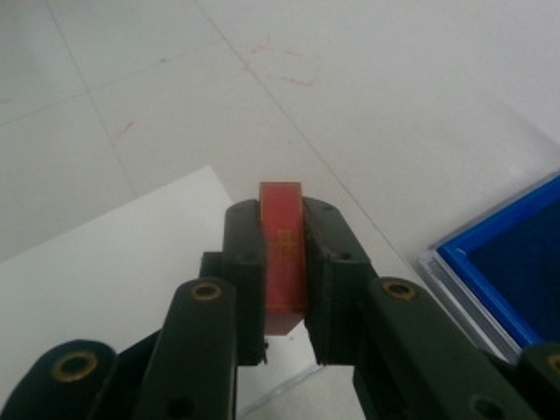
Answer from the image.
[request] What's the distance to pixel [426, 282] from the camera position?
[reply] 16.7 centimeters
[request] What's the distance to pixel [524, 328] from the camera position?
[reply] 14.4 centimeters
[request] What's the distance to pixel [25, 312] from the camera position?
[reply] 15.3 centimeters
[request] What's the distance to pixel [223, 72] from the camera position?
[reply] 22.6 centimeters
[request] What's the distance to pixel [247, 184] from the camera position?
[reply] 18.9 centimeters
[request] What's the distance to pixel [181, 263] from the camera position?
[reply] 16.7 centimeters
